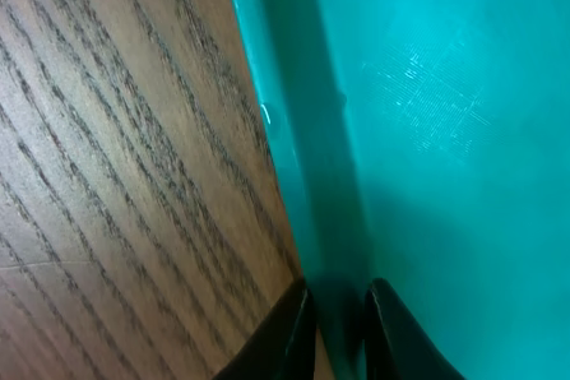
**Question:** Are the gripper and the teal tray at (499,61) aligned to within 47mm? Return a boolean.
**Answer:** false

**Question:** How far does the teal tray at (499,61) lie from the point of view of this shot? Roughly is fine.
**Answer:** Roughly 93mm from the viewpoint.

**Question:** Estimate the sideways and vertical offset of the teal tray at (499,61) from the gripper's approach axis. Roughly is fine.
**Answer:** Move the gripper 36mm right and 50mm up.

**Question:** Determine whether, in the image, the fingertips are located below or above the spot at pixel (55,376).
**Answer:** The fingertips appear above the spot at pixel (55,376) in the image.

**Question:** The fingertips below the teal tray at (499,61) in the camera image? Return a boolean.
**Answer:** True.

